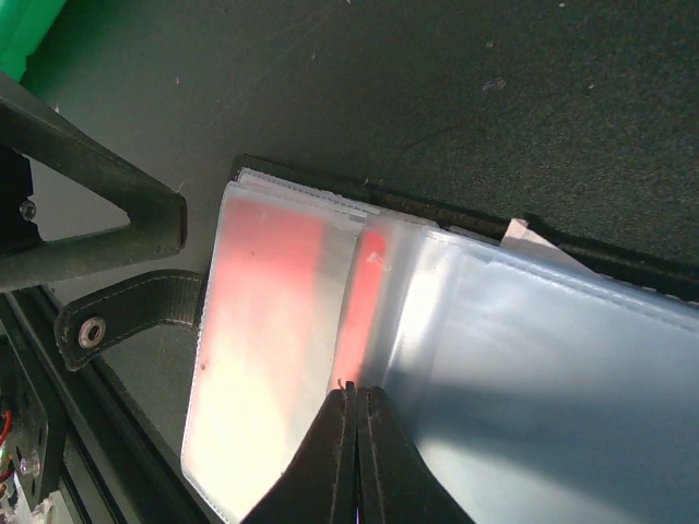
> Pixel x=484, y=198 is how far from the camera? Answer in cm. Return JSON.
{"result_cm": 8.5}
> the depth at pixel x=578, y=211? Answer in cm. Return JSON.
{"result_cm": 7.3}
> Calculate the distance from pixel x=567, y=230 to pixel x=225, y=394. Answer in cm. Return JSON.
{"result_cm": 9.7}
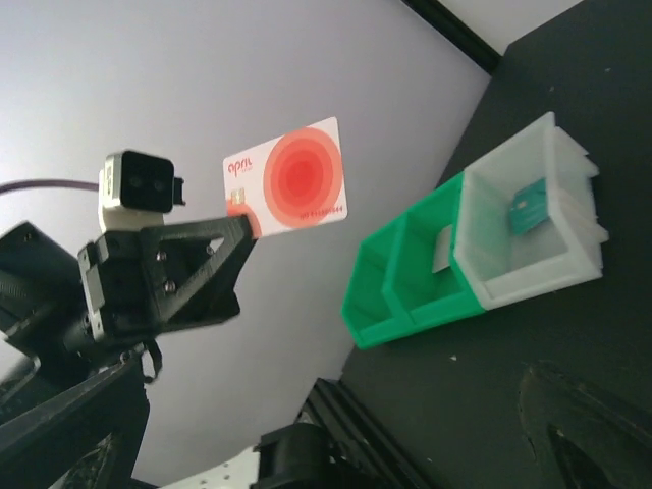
> Pixel x=175, y=335 is how far from the camera? Answer in cm. Return JSON.
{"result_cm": 67.2}
> the depth at pixel x=156, y=444? Answer in cm. Return JSON.
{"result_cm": 67.2}
> Calculate the distance from pixel x=386, y=129 to pixel x=566, y=60. Answer in cm. Return JSON.
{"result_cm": 30.6}
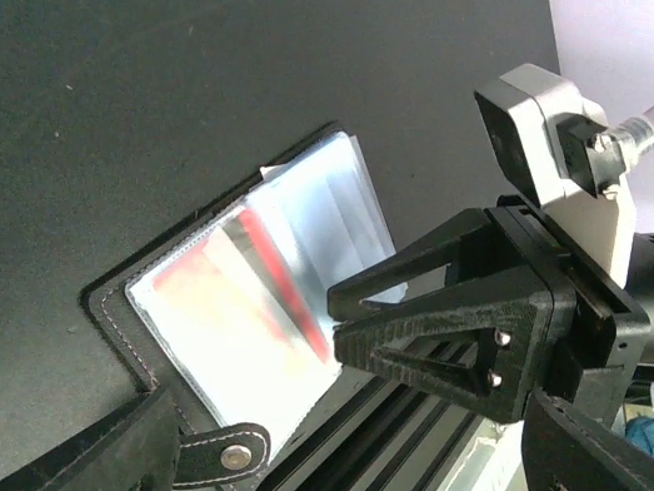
> Pixel x=467, y=9 is how far from the camera? Answer in cm. Return JSON.
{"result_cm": 39.5}
> the depth at pixel x=369, y=102? Answer in cm. Return JSON.
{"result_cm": 28.3}
> Calculate the distance from pixel x=235, y=475 to pixel x=131, y=122. Answer in cm. Return JSON.
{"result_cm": 12.3}
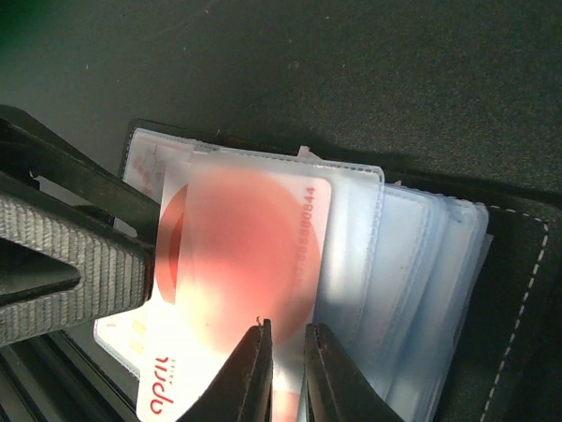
> Pixel x=154, y=37 is how far from the camera? Answer in cm. Return JSON.
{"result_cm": 15.8}
> the depth at pixel x=74, y=415? Answer in cm. Return JSON.
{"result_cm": 18.3}
> Calculate the distance from pixel x=74, y=415 to pixel x=270, y=253. Answer in cm. Return JSON.
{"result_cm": 16.1}
